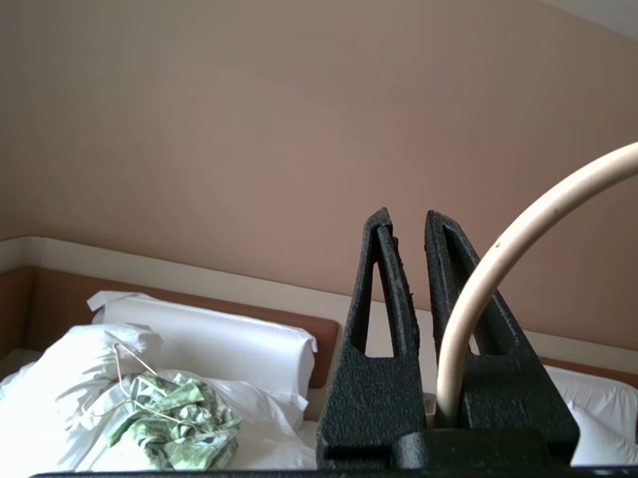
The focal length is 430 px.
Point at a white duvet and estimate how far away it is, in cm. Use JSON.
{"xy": [32, 429], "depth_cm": 87.0}
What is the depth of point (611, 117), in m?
1.78
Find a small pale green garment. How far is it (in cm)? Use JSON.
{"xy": [195, 445], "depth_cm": 90.5}
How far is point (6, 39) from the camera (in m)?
1.36
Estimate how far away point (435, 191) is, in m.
1.70
